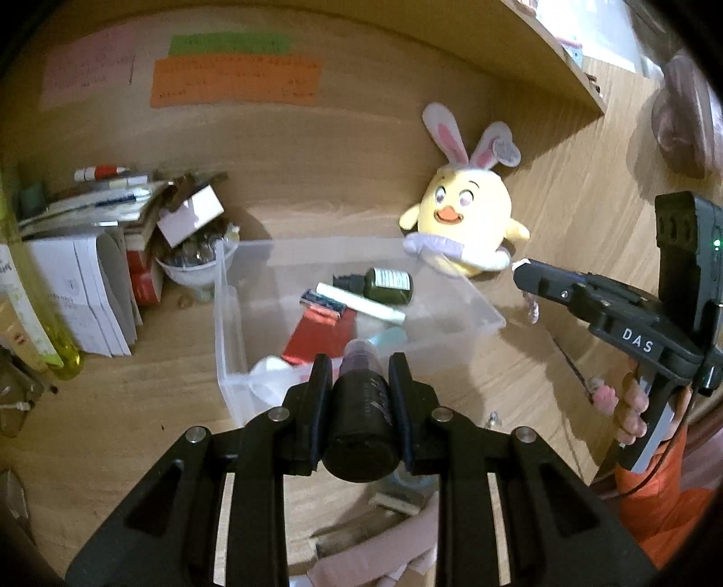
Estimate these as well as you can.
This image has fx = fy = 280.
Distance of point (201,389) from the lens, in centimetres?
The camera is 20.8 centimetres from point (201,389).

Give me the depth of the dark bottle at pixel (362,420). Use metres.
Somewhere near 0.080 metres.

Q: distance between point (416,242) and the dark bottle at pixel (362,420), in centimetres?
~30.9 centimetres

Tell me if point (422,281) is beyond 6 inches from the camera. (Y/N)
Y

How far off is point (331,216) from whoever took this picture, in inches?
It's about 16.5 inches away.

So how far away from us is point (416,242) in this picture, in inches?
Approximately 14.2 inches.

